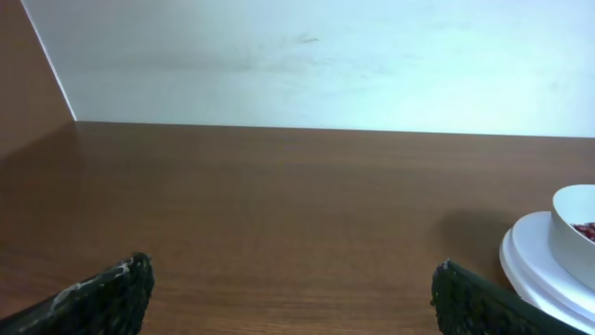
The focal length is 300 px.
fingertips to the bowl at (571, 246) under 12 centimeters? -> no
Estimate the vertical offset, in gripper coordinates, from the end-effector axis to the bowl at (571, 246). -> 8.8 centimeters down
